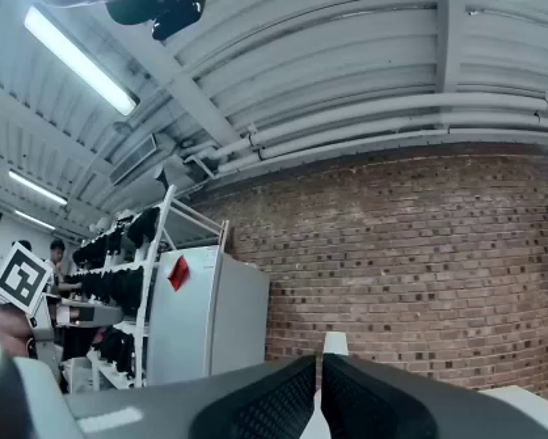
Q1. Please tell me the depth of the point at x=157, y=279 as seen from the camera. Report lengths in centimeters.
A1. I'd estimate 117.1 centimeters.

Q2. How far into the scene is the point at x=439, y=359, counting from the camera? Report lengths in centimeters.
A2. Approximately 66.8 centimeters.

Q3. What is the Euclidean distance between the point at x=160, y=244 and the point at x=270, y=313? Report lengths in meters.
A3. ~0.932 meters

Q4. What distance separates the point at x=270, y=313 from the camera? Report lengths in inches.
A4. Looks like 53.0 inches.

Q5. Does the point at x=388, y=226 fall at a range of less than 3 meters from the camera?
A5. Yep

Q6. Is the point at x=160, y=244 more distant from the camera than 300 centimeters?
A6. Nope

